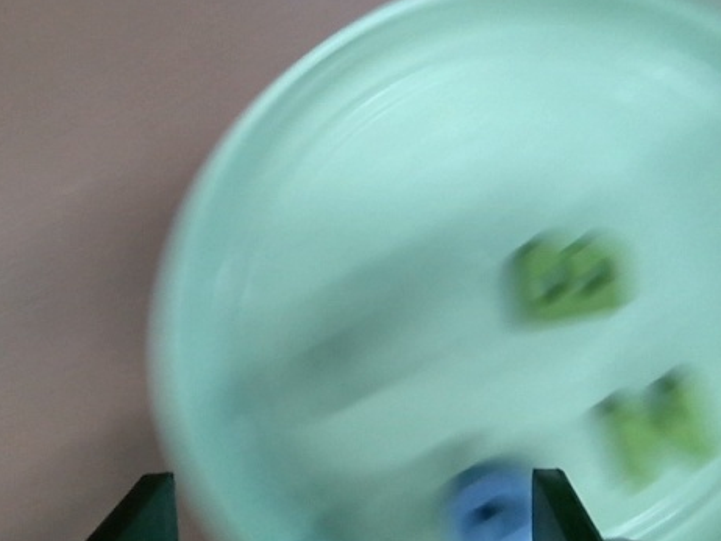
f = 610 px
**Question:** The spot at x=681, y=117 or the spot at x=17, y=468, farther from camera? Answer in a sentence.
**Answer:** Between the spot at x=681, y=117 and the spot at x=17, y=468, the greater distance from the camera belongs to the spot at x=17, y=468.

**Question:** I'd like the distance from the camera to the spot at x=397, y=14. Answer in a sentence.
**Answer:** Looking through the camera, the spot at x=397, y=14 is about 13.9 centimetres away.

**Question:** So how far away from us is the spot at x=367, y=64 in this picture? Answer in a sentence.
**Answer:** From the viewpoint of this photo, the spot at x=367, y=64 is 15.0 centimetres away.

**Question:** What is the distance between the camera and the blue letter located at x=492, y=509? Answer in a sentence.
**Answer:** The z-distance from the camera to the blue letter located at x=492, y=509 is 19.0 centimetres.

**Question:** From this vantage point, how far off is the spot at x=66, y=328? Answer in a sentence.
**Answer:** From where the picture was taken, the spot at x=66, y=328 is about 18.5 centimetres away.

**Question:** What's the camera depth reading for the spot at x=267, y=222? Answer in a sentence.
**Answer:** From where the picture was taken, the spot at x=267, y=222 is about 16.8 centimetres away.

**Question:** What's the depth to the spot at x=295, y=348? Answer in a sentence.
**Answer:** Measured from the camera, the spot at x=295, y=348 is 18.1 centimetres away.

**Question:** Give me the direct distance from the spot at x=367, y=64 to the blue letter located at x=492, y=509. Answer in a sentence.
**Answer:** In the real scene, the spot at x=367, y=64 and the blue letter located at x=492, y=509 are separated by 13.9 centimetres, point to point.

